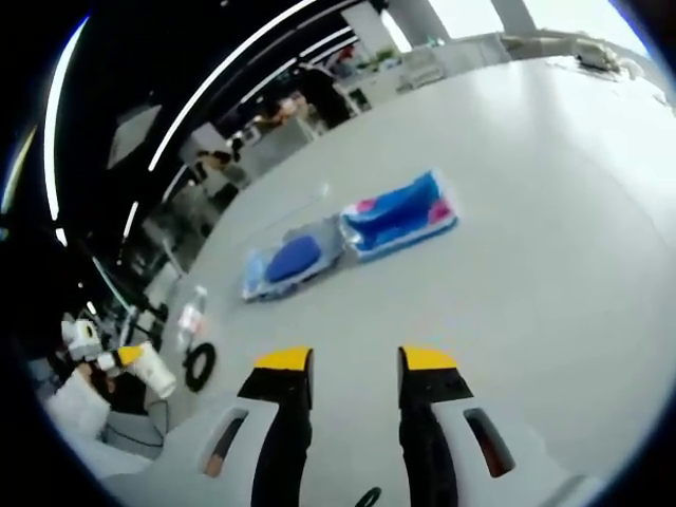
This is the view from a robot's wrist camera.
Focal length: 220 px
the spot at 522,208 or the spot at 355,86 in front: the spot at 522,208
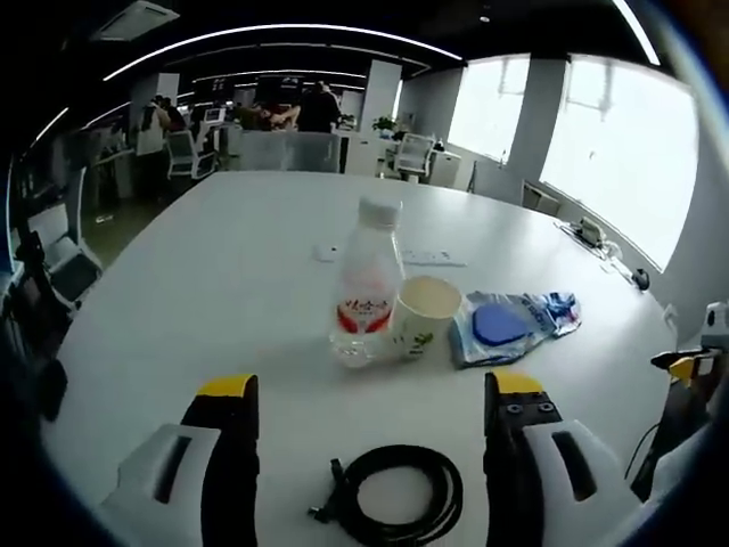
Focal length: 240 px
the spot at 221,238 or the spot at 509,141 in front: the spot at 221,238
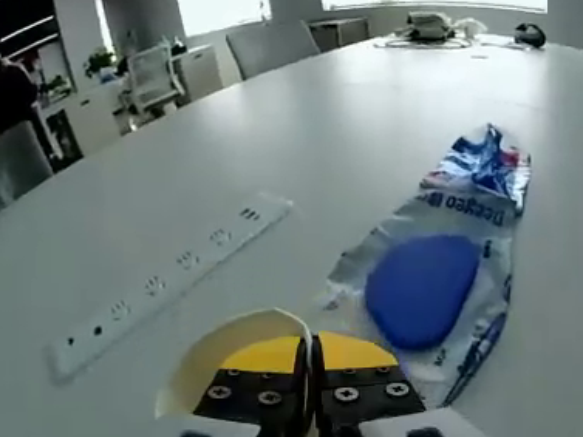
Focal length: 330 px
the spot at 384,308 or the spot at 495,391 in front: the spot at 495,391
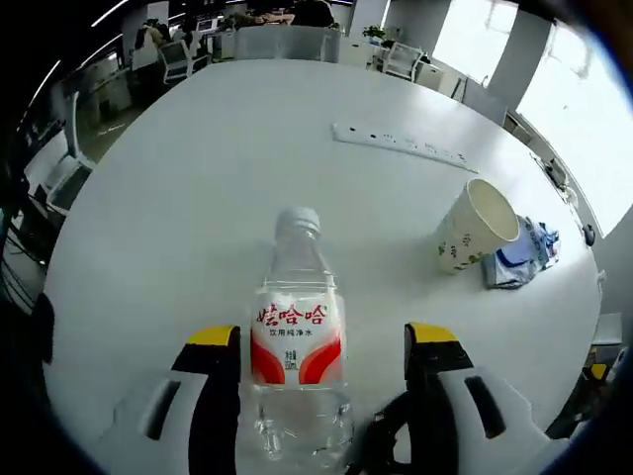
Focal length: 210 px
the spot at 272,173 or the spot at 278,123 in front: the spot at 272,173
